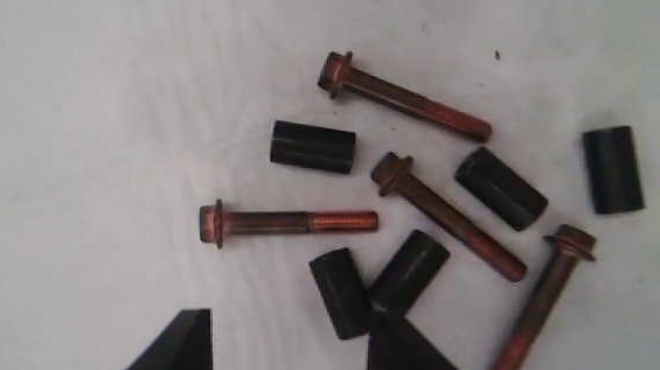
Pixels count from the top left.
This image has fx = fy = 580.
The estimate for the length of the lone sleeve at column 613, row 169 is 36 millimeters.
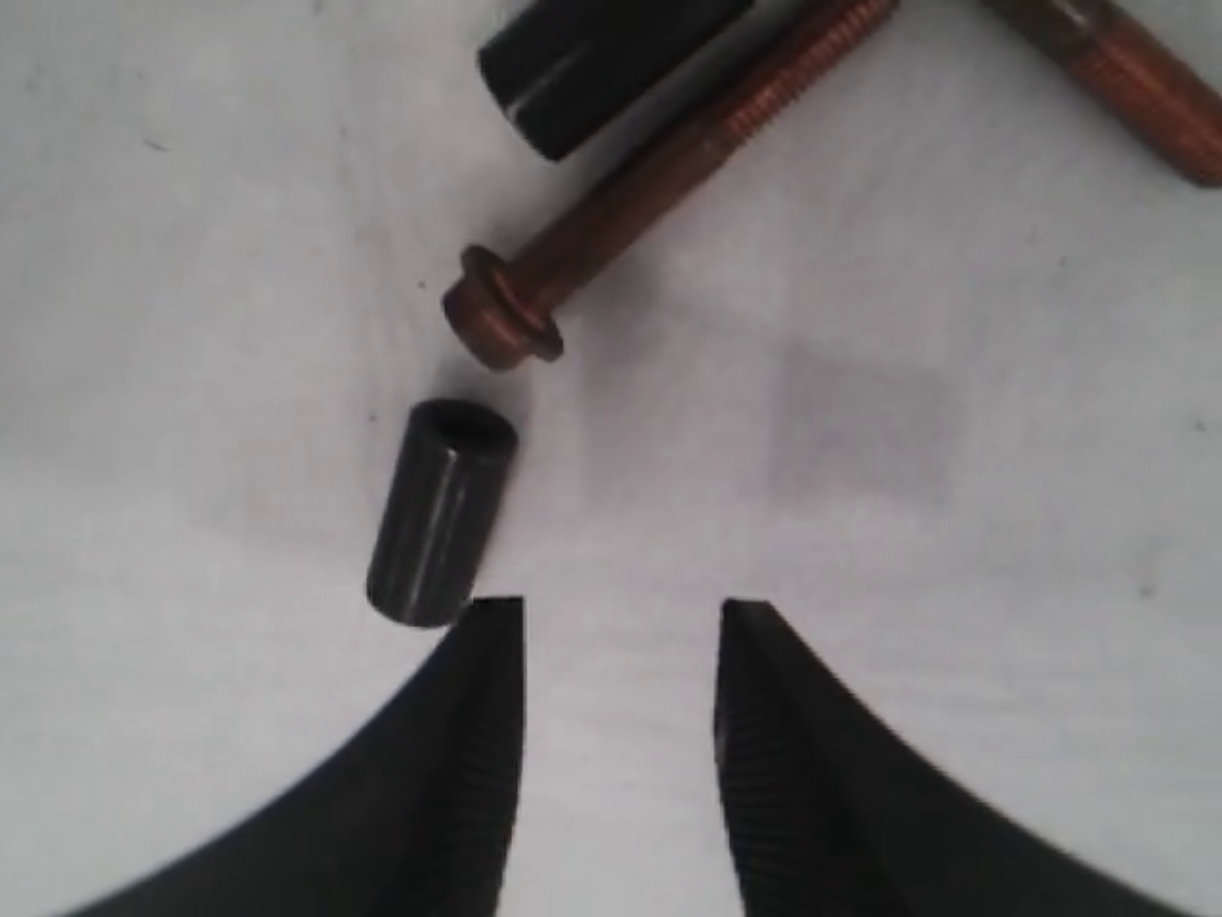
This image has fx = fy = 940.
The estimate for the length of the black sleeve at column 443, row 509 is 39 millimeters.
